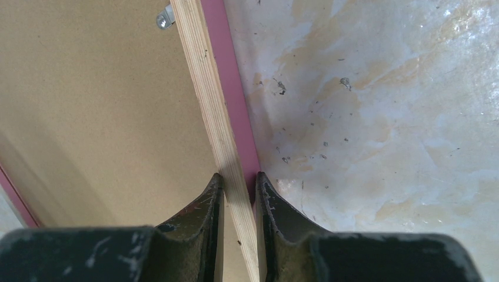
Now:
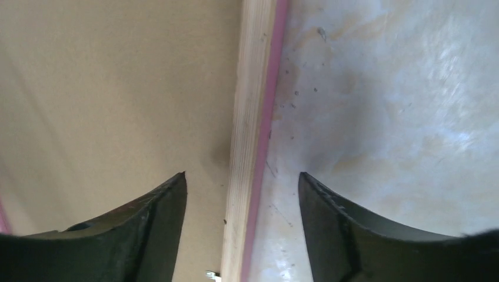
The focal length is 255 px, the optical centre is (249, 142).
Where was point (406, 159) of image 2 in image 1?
[461, 204]
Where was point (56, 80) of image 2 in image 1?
[86, 144]
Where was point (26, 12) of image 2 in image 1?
[52, 87]
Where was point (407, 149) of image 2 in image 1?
[460, 194]
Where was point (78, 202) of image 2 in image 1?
hidden
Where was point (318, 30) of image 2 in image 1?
[341, 80]
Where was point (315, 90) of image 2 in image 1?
[345, 140]
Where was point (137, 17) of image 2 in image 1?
[152, 82]
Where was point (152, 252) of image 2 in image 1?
on the gripper
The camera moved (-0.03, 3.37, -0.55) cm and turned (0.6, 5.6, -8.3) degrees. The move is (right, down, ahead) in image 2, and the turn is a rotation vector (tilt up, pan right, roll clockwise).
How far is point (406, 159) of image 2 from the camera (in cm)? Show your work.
In image 1: (461, 204)
Lens distortion: small
Corrected for the turn = (461, 204) rotated by (-0.6, -5.6, 8.3) degrees = (412, 229)
Parallax in y = 229 - 159 = 70 px
Pixels from centre = 229 - 142 = 87 px
Depth = (focal length * move down - pixels from centre * move ahead) / parallax = (255 * 3.37 - 87 * (-0.55)) / 70 = (859.35 - (-47.85)) / 70 = 907.2 / 70 = 13.0 cm
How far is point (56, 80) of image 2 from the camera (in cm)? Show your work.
In image 1: (86, 144)
Lens distortion: small
Corrected for the turn = (86, 144) rotated by (-0.6, -5.6, 8.3) degrees = (50, 120)
Parallax in y = 120 - 80 = 40 px
Pixels from centre = 120 - 142 = -22 px
Depth = (focal length * move down - pixels from centre * move ahead) / parallax = (255 * 3.37 - (-22) * (-0.55)) / 40 = (859.35 - 12.1) / 40 = 847.25 / 40 = 21.2 cm
